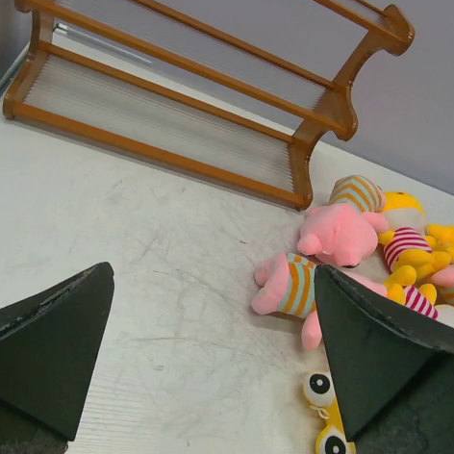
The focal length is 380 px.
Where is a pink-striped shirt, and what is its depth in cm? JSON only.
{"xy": [408, 238], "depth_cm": 65.9}
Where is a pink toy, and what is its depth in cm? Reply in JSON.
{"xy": [340, 235], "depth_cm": 56.6}
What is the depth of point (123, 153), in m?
0.58
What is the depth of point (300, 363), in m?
0.50
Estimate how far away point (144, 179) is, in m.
0.57
